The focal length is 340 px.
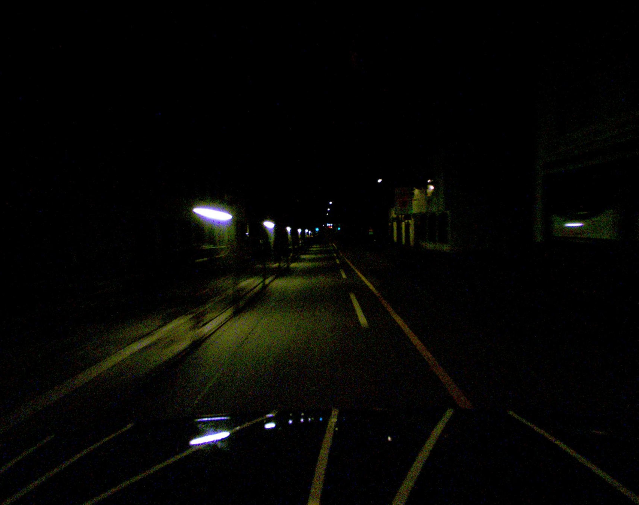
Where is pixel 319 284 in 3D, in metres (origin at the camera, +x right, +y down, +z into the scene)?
(-0.01, 1.05, 11.23)

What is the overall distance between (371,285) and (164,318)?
19.6 ft

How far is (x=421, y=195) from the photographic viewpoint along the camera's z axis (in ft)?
89.8

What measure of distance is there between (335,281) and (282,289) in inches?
79.0

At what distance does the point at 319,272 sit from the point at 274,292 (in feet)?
16.2

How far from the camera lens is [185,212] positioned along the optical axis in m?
29.5

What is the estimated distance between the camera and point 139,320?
288 inches

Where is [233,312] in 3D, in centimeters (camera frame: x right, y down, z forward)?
(-193, 132, 779)

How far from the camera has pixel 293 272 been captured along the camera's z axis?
15.4 m

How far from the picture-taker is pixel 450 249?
22594 mm

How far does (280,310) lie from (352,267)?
29.9 feet

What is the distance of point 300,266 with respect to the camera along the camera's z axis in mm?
18030

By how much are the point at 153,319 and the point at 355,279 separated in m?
6.87

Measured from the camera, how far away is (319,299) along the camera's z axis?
8789 mm

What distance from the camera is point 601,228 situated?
32.9 feet

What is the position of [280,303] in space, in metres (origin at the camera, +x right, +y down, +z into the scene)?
(-0.98, 1.27, 8.76)

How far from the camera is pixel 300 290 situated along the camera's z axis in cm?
1044
